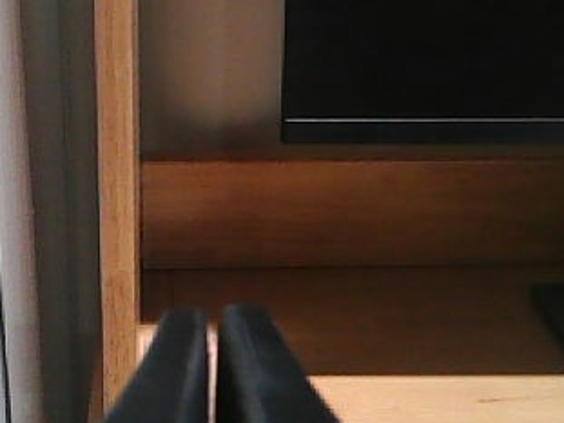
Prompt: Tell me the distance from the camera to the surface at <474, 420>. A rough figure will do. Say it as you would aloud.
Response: Five hundred five millimetres.

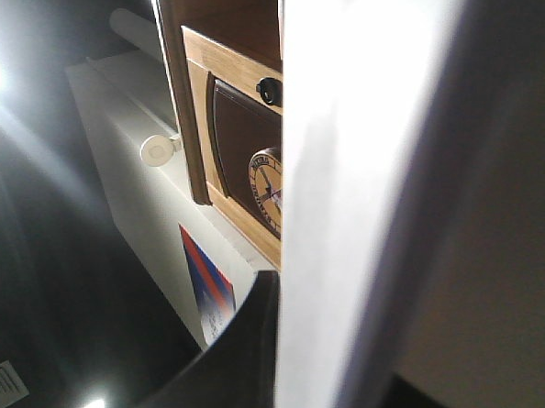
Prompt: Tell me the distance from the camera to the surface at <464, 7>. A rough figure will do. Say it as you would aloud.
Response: Forty-two millimetres.

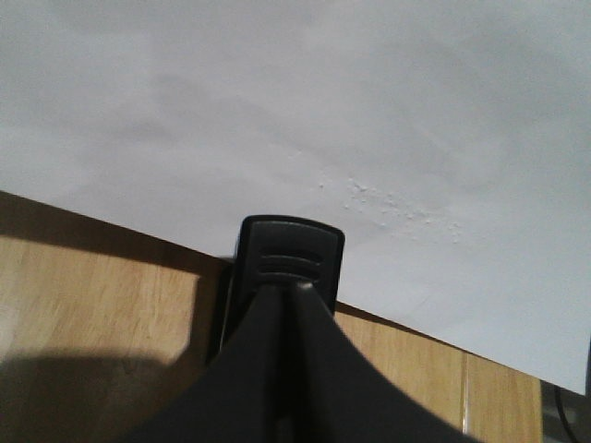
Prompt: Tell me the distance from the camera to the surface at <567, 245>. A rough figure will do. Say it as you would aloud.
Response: Two hundred forty millimetres.

